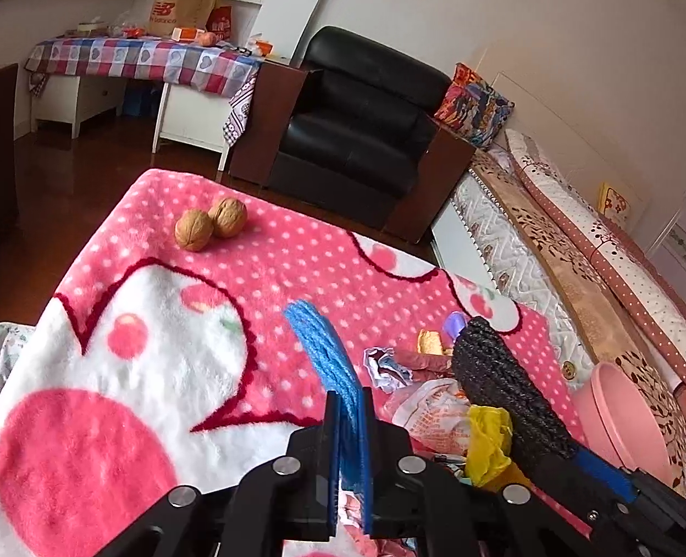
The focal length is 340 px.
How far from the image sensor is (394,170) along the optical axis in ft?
4.26

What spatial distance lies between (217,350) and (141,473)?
0.09 metres

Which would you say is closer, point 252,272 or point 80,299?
point 80,299

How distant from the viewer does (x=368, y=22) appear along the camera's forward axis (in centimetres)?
146.5

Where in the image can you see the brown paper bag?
[181, 0]

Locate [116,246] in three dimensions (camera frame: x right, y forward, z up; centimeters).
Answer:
(-17.2, 21.6, 2.8)

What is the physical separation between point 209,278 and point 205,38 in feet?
4.86

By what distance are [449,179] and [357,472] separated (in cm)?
138.5

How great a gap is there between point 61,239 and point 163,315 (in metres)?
0.99

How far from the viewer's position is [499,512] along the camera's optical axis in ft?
0.19

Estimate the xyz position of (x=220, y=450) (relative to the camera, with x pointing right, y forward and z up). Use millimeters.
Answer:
(-67, 157, -91)

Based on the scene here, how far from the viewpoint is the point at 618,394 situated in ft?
1.26

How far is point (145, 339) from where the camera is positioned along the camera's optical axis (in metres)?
0.18

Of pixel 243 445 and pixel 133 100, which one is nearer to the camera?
pixel 243 445

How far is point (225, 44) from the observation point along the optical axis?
1284 millimetres

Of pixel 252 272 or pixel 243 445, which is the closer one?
pixel 243 445

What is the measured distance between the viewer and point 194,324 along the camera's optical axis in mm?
210

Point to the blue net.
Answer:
[316,335]

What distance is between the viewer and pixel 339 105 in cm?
149.9
